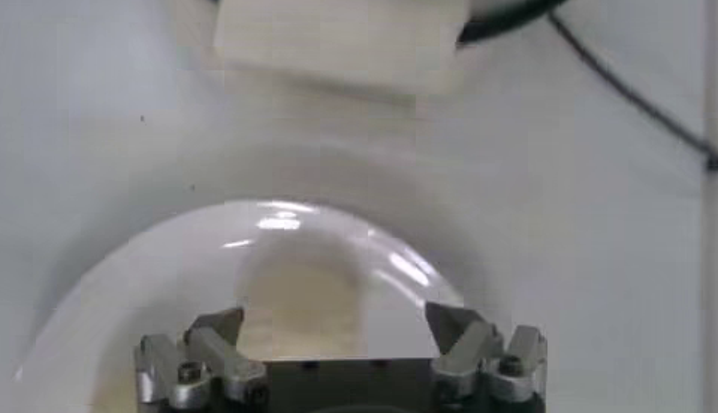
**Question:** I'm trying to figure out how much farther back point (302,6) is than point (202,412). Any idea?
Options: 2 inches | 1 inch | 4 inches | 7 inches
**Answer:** 1 inch

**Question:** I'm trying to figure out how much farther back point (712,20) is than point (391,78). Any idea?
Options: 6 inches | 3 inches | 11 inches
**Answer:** 11 inches

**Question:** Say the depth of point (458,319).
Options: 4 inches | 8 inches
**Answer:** 8 inches

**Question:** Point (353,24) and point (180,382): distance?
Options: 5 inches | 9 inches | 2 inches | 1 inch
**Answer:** 5 inches

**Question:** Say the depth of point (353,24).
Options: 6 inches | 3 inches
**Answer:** 6 inches

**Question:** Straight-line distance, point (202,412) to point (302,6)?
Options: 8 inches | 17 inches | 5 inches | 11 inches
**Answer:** 5 inches

